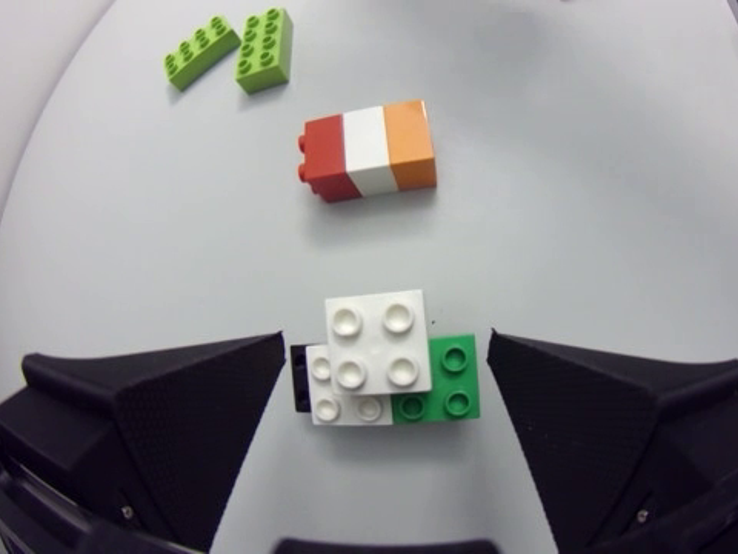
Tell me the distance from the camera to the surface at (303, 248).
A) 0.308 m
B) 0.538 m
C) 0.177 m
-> C
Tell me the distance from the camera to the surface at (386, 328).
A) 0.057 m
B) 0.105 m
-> B
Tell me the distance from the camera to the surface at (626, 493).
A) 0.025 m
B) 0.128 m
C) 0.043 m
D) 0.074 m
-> C
